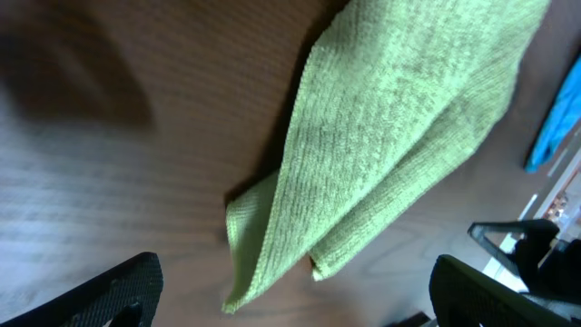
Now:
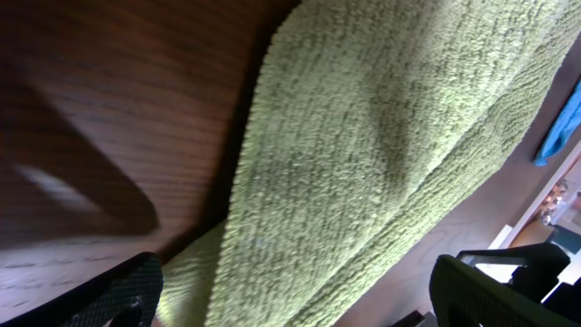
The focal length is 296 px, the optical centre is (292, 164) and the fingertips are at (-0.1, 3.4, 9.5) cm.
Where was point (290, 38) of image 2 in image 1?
[322, 48]
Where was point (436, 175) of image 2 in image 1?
[423, 151]
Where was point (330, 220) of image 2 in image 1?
[347, 167]
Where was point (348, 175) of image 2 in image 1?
[358, 139]
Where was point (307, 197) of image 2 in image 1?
[332, 151]
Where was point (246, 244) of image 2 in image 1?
[293, 179]
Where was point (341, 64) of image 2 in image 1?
[353, 64]
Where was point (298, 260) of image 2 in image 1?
[326, 193]
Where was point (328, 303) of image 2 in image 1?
[344, 243]
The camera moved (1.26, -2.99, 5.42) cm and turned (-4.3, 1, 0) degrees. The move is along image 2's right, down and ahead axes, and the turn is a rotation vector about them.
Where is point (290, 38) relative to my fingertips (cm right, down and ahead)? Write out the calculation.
In image 1: (322, 48)
Lens distortion: small
Without the rotation = (322, 48) rotated by (4.3, -1, 0) degrees = (318, 22)
Shift in x = 318 - 290 = 28 px
Pixels from centre = 318 - 292 = 26 px
Depth = (focal length × move right - pixels from centre × move ahead) / shift = (296 × 1.26 - 26 × 5.42) / 28 = (372.96 - 140.92) / 28 = 232.04 / 28 = 8.3 cm
Right of the camera = (x - centre x) × depth / focal length = (290 - 292) × 8.3 / 296 = -0.1 cm
Down from the camera = (y - centre y) × depth / focal length = (38 - 164) × 8.3 / 296 = -3.5 cm
From the fingertips = (right, down, depth) - fingertips = (-0.1, -3.5, 8.3) - (-0.1, 3.4, 9.5) = (0.0, -6.9, -1.2) cm
Is that point where the fingertips would close? no
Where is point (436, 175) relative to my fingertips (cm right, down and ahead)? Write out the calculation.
In image 1: (423, 151)
Lens distortion: small
Without the rotation = (423, 151) rotated by (4.3, -1, 0) degrees = (418, 129)
Shift in y = 129 - 175 = -46 px
Pixels from centre = 129 - 164 = -35 px
Depth = (focal length × move down - pixels from centre × move ahead) / shift = (296 × (-2.99) - (-35) × 5.42) / (-46) = (-885.04 - (-189.7)) / (-46) = -695.34 / (-46) = 15.1 cm
Right of the camera = (x - centre x) × depth / focal length = (436 - 292) × 15.1 / 296 = 7.3 cm
Down from the camera = (y - centre y) × depth / focal length = (175 - 164) × 15.1 / 296 = 0.6 cm
From the fingertips = (right, down, depth) - fingertips = (7.3, 0.6, 15.1) - (-0.1, 3.4, 9.5) = (7.4, -2.8, 5.6) cm
Is that point where the fingertips would close? no
